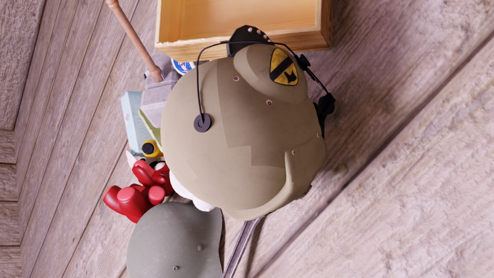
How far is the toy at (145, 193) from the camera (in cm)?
109.3
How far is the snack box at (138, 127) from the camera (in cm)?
125.0
